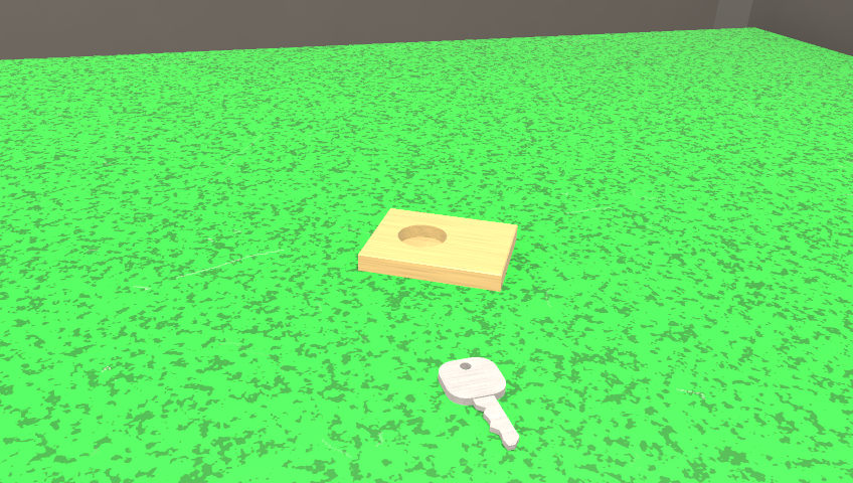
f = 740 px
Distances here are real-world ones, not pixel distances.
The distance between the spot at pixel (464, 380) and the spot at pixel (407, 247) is 0.09 m.
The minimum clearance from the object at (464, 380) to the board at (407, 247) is 0.05 m.
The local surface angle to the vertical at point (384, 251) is 90 deg.
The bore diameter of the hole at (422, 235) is 0.02 m.
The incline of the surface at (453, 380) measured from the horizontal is 0 deg.
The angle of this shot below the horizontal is 27 deg.
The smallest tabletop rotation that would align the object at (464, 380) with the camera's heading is 19 deg.
